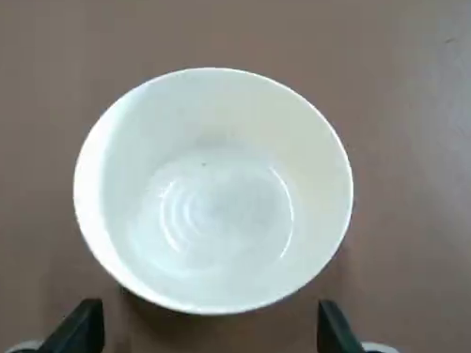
Depth reading at the white bowl at (211, 187), in mm?

Somewhere near 200 millimeters.

How big is the sideways gap from the hand to the white bowl at (211, 187), and which way, in mm?

Maybe 4 millimeters to the left.

